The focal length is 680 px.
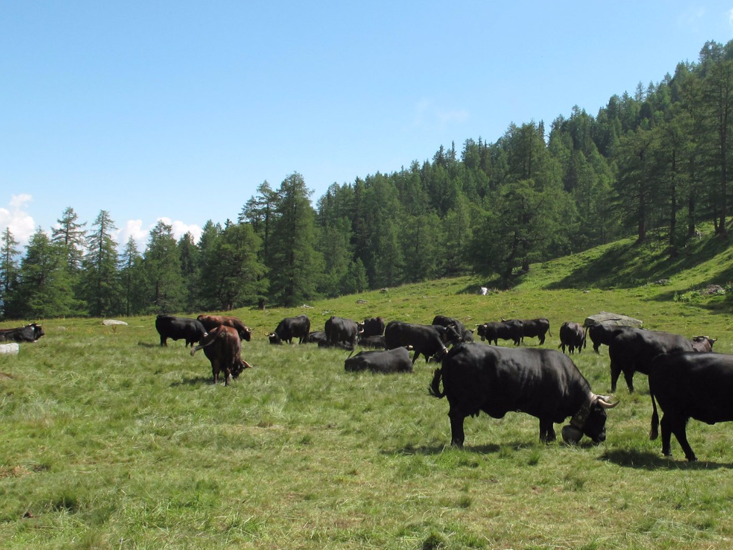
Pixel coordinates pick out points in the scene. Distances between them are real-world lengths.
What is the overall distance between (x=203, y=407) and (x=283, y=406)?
1.95 meters

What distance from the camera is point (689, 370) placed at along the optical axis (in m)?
12.8

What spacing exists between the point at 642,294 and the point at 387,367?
1392 inches

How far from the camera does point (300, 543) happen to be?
7.99 meters

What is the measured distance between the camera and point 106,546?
7.67 meters

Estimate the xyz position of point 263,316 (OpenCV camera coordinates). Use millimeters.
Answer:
(-8457, 3691, 59497)

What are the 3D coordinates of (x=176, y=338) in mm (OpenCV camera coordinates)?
(-9399, 3378, 36177)

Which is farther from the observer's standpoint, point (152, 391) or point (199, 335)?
point (199, 335)

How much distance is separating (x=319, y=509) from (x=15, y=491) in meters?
4.51

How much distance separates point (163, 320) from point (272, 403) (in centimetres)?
1731

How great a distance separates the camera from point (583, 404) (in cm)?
1442

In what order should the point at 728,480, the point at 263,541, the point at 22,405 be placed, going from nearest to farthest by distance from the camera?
the point at 263,541 < the point at 728,480 < the point at 22,405

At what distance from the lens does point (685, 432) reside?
1322 cm

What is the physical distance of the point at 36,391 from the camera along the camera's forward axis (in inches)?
749

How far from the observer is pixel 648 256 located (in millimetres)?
67468

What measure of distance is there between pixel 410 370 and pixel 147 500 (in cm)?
1667

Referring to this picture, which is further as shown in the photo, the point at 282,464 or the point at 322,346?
the point at 322,346

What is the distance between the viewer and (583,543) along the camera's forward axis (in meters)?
7.93

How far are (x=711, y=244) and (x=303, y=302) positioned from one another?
1775 inches

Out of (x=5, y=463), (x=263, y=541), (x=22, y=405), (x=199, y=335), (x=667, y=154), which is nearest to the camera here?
(x=263, y=541)

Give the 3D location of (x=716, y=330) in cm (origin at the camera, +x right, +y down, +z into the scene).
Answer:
(2057, 323, 3712)

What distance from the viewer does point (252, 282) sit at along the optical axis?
76625 mm

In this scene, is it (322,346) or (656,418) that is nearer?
(656,418)
